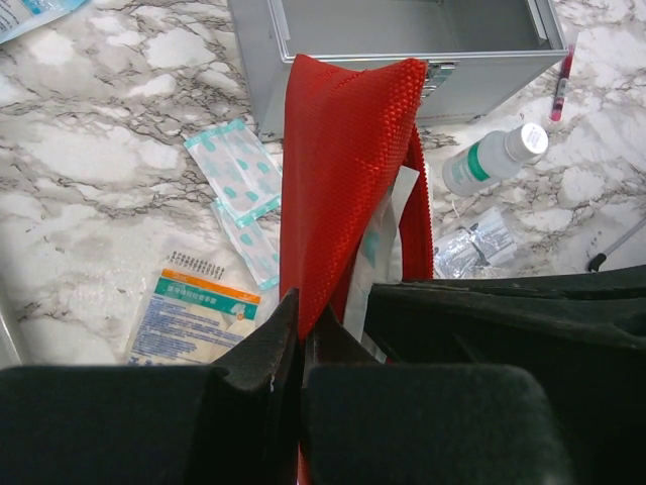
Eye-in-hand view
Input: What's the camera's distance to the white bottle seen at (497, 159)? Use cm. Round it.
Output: 35 centimeters.
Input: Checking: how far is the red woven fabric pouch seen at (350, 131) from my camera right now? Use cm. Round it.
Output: 10 centimeters.
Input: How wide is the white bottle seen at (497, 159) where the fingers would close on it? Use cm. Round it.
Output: 4 centimeters.
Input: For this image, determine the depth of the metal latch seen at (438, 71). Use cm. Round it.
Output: 29 centimeters.
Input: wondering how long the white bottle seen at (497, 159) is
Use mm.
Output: 103 millimeters.
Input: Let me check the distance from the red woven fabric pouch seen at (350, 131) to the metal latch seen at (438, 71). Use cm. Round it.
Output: 23 centimeters.
